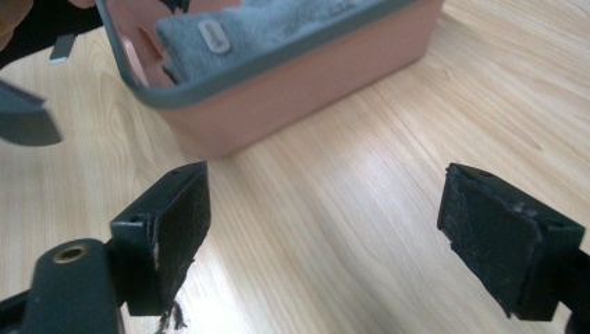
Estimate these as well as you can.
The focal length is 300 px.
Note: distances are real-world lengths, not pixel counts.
(1) How far from the spot at (509, 285) is the spot at (572, 209)?
Solution: Measured point to point, the spot at (572, 209) and the spot at (509, 285) are 0.193 m apart.
(2) Need to know if the spot at (192, 95) is further from the camera than the spot at (121, 85). Reply YES or NO.
Solution: NO
(3) Between the spot at (509, 285) and the spot at (535, 117), what's closest to the camera?
Solution: Checking the spot at (509, 285) against the spot at (535, 117), the one with less depth is the spot at (509, 285).
(4) Report the point-to-point distance between the spot at (270, 198) and the spot at (20, 177).
Solution: The Euclidean distance from the spot at (270, 198) to the spot at (20, 177) measures 0.227 m.
(5) how far between the spot at (121, 85) and the spot at (535, 117)
Solution: Measured in 3D, the distance from the spot at (121, 85) to the spot at (535, 117) is 0.386 m.
(6) Depth order question: does the spot at (572, 209) come after the spot at (20, 177) going away from the camera? Reply YES or NO.
Solution: NO
(7) If I'm looking through this camera, how far away is the spot at (270, 198)?
Solution: By my estimate, the spot at (270, 198) is 0.232 m from the camera.
